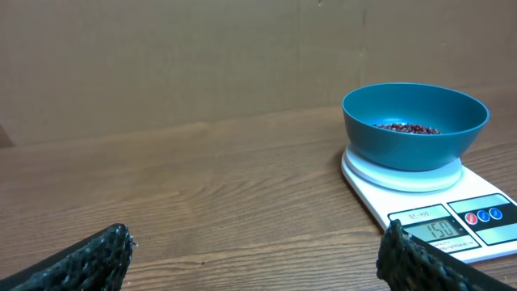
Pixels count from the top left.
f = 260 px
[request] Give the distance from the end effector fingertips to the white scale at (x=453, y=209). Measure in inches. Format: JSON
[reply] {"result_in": 11.5}
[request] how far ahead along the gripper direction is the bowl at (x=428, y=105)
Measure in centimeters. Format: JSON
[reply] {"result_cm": 31.0}
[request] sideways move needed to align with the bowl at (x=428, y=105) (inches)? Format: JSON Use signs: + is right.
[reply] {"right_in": 10.0}
